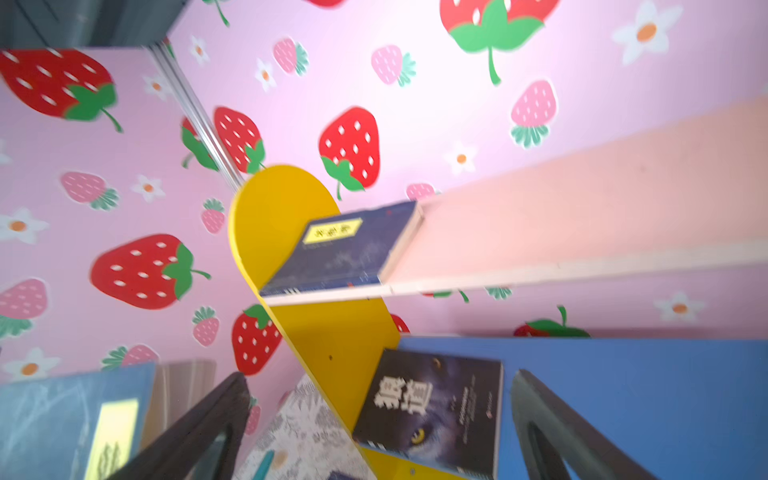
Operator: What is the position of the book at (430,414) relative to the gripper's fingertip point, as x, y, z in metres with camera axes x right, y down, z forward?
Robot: [0.074, 0.192, 0.292]
